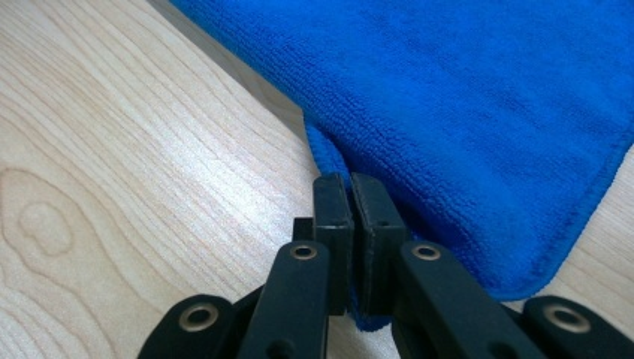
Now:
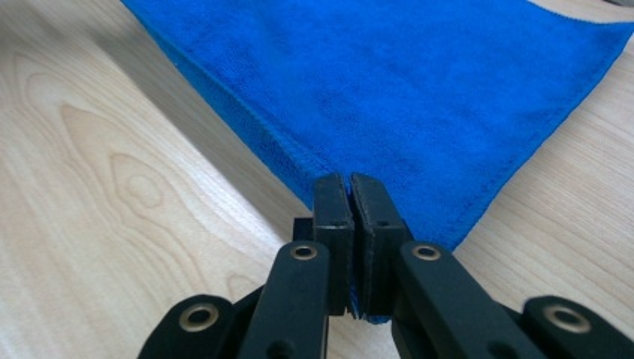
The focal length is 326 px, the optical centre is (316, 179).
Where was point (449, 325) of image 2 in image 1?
on the gripper
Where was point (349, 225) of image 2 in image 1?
on the gripper
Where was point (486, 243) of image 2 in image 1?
hidden
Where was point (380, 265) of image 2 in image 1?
on the gripper
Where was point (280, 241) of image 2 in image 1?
hidden
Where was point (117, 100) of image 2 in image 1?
[20, 88]
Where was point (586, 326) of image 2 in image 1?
on the gripper
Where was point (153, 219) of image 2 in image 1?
[55, 274]
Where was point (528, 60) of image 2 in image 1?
[572, 51]
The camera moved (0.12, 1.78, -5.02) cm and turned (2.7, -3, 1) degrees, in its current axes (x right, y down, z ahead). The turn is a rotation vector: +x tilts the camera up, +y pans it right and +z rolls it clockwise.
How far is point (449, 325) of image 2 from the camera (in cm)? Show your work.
In image 1: it moves with the camera, so can't triangulate
Depth ~ 5.0 cm
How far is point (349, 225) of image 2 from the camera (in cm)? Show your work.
In image 1: it moves with the camera, so can't triangulate
Depth ~ 7.6 cm
